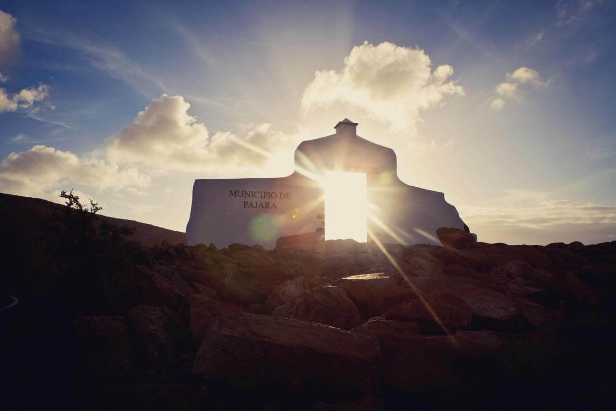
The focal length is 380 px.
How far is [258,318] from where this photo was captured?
323 cm

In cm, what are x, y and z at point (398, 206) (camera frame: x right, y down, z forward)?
(365, 3, 1546)

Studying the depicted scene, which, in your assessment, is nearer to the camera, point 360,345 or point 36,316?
point 360,345

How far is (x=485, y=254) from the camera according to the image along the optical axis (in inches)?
279

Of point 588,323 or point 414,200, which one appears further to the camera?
point 414,200

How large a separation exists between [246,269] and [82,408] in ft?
12.0

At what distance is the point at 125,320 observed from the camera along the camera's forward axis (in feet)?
12.1

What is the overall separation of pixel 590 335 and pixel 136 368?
4.00m

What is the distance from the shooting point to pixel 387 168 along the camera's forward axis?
15.7 meters

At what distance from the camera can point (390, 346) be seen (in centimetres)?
312

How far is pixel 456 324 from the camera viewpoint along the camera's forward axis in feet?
11.5

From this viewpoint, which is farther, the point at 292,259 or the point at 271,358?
the point at 292,259

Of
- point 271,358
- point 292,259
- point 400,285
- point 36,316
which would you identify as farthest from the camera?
point 292,259

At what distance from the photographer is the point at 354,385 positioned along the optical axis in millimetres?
2725

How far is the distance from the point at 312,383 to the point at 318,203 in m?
11.5

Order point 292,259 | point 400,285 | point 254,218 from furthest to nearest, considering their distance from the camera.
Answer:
point 254,218, point 292,259, point 400,285

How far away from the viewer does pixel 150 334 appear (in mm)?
3605

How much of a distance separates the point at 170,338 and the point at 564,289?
4.31 m

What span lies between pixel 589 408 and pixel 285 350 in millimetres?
2070

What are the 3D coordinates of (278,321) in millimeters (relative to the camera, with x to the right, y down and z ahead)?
(-247, 970, 3215)

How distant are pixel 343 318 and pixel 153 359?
1819mm

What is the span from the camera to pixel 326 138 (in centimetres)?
1470

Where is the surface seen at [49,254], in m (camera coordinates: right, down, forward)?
(-4.79, 0.91, 7.09)
